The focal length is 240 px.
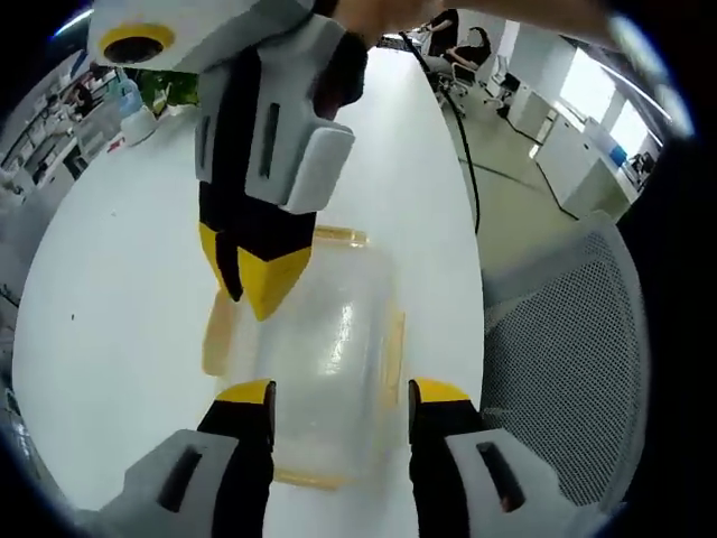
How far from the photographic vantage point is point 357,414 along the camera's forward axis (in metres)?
0.183

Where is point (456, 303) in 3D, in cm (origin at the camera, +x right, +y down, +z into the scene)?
(11.3, 3.4, 23.7)

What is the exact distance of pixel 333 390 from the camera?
19.2cm

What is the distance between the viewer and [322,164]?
7.3 cm

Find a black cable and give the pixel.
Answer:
(465, 146)

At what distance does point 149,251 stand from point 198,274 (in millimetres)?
113

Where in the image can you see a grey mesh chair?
[566,336]

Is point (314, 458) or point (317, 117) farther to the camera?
point (314, 458)

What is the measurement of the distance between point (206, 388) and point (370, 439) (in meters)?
0.162

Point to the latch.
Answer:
(219, 336)

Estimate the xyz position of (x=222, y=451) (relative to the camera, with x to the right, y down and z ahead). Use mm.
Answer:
(-39, 54, 48)

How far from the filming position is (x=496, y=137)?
6.635ft

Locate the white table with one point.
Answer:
[112,280]

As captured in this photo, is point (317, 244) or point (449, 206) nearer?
point (317, 244)

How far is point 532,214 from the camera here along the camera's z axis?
1493mm

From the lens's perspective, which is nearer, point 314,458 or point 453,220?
point 314,458

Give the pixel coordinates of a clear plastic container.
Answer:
[332, 336]

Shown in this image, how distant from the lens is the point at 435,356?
0.688ft

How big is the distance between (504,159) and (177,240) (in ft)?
8.395

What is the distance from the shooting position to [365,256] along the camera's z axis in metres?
0.256

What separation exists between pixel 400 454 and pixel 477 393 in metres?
0.097

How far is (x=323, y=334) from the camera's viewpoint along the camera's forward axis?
0.707 ft
